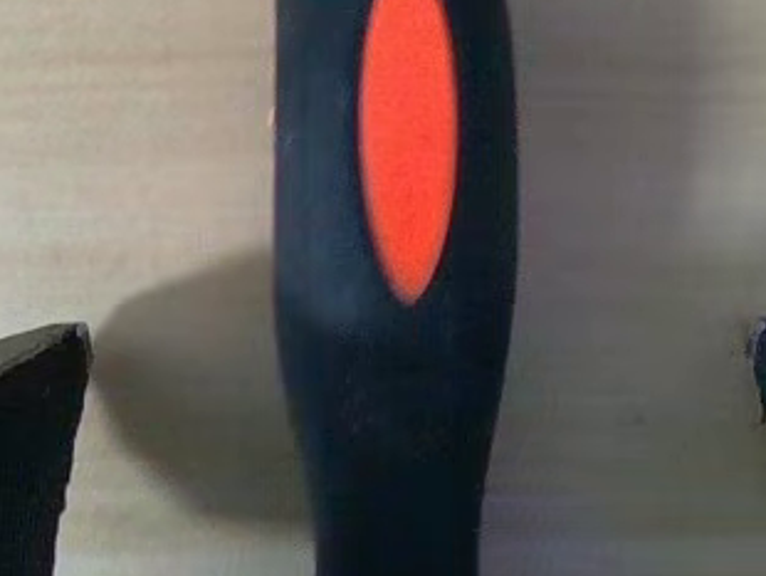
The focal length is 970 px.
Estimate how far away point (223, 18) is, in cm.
11.4
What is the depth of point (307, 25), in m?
0.094
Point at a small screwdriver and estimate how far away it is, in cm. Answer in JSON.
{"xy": [396, 80], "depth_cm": 9.0}
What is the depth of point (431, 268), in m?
0.090
